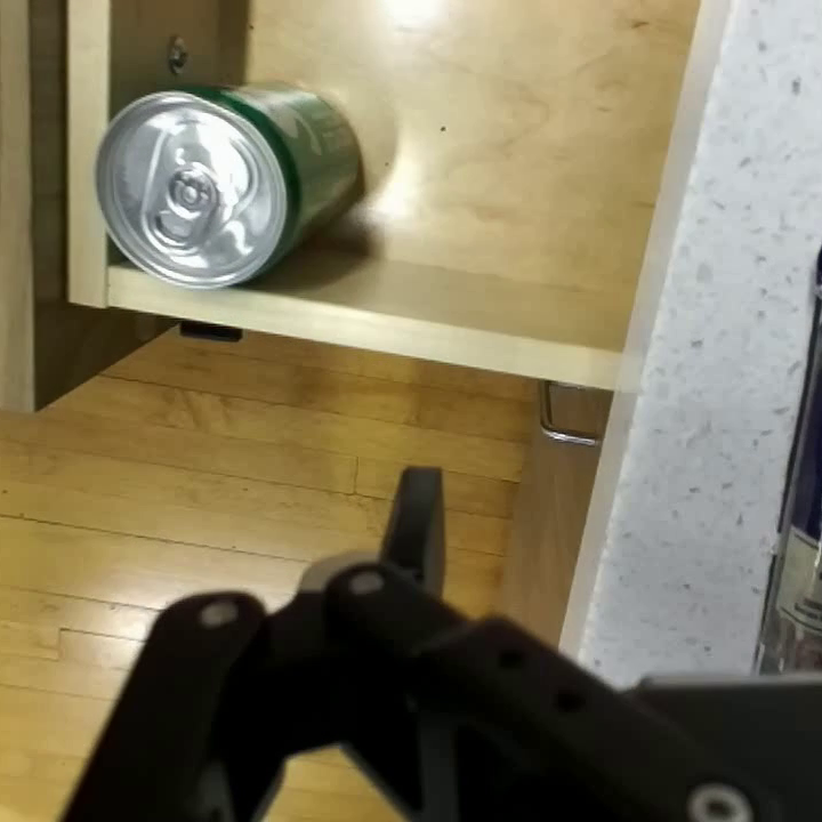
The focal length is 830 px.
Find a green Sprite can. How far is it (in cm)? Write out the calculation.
Pixel: (226, 161)
Endpoints: (223, 88), (234, 283)
Size in pixels = √((234 − 223)² + (283 − 88)²) = 195 px
True size ≈ 5.3 cm
Distance = focal length × true size / size in pixels = 830 × 5.3 / 195 = 22.6 cm
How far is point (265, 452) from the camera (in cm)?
113.6
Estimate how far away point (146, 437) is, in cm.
113.4
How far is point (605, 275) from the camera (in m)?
0.344
